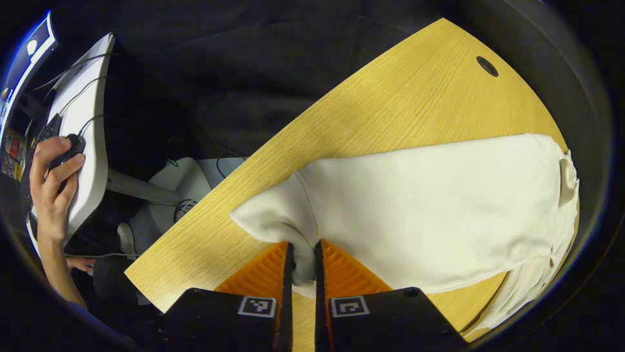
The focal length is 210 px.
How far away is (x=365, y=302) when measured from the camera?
0.233ft

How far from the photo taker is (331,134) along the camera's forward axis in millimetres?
178

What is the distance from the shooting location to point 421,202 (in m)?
0.17

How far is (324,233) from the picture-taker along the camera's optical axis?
0.526 feet

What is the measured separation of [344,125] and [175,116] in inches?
34.06

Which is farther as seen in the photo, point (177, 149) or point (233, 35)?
point (177, 149)

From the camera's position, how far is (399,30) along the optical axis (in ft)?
1.50

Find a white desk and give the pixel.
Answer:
(90, 135)

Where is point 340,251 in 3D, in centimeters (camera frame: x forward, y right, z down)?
(13.2, 1.9, 5.9)

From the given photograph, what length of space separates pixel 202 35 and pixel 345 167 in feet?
1.84

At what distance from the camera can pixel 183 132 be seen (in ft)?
2.64

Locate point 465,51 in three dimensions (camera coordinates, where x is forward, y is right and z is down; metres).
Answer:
(0.232, 0.285, -0.248)

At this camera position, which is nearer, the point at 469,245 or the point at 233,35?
the point at 469,245

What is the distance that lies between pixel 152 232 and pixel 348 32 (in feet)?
4.21

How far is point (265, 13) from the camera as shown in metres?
0.36

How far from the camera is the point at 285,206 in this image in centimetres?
15.5

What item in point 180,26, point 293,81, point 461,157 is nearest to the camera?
point 461,157

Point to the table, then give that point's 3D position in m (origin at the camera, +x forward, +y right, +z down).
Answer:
[387,109], at (0.187, 0.076, -0.074)

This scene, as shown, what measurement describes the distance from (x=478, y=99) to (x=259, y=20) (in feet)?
1.77
